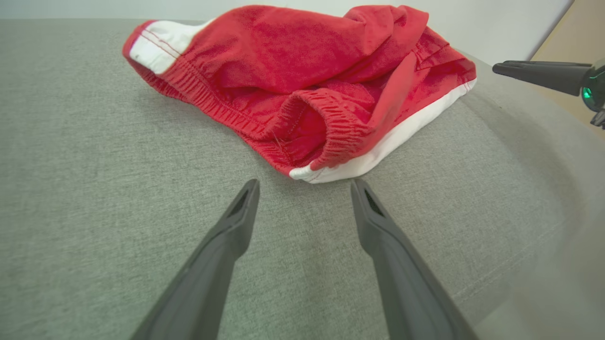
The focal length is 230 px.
Say the depth of the surface at 443,140. Give it in m. No need to be exact. Just the number.
0.22
What's the depth to the surface at 271,166 in m? No need to be exact. Just the number.
0.15
Distance, the surface at 155,104 to the surface at 328,169 in m? No need to be exact. Just the number.
0.13
The surface at 328,169 or the surface at 494,237: which one is farther away from the camera?
surface at 494,237
